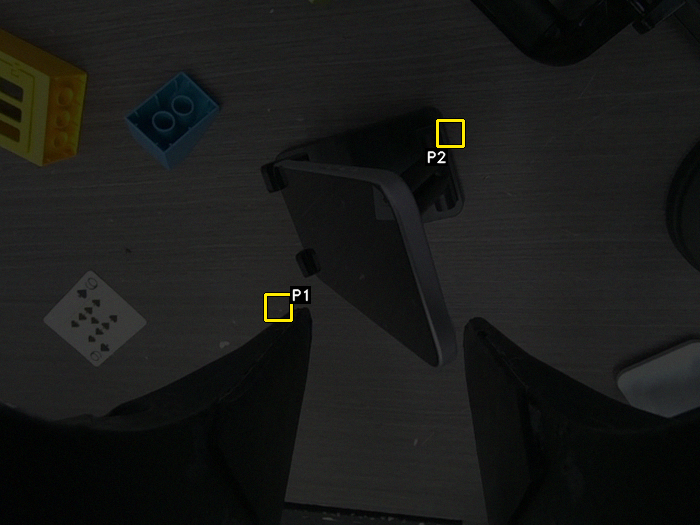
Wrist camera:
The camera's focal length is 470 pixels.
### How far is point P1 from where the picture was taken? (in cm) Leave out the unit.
38.1

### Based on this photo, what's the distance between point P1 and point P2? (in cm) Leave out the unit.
18.9

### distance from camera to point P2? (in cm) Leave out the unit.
29.0

